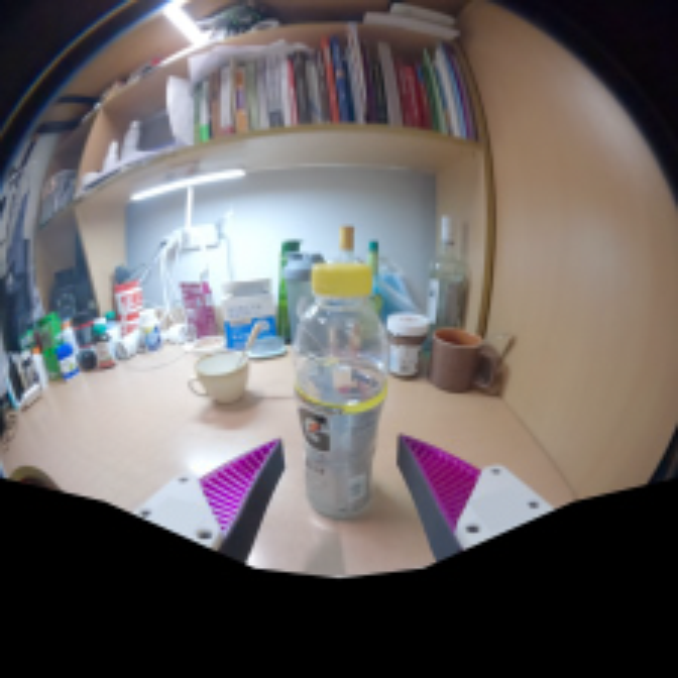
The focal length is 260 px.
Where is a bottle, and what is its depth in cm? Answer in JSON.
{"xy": [340, 352], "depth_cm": 16.4}
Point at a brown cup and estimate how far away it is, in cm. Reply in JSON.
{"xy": [461, 361], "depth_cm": 43.1}
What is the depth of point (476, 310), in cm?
49.8
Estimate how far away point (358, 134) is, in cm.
37.6
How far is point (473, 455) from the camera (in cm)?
30.0
